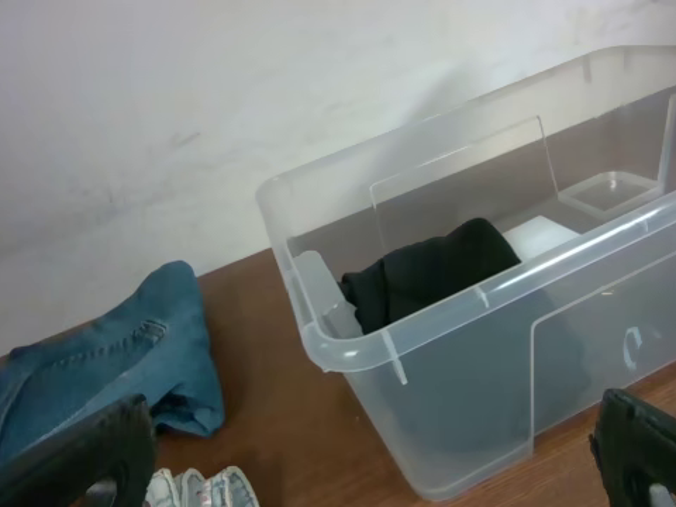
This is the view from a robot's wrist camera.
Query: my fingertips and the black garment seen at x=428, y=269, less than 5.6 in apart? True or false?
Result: False
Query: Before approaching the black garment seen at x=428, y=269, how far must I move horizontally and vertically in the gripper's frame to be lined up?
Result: Right by 1.6 in, down by 4.2 in
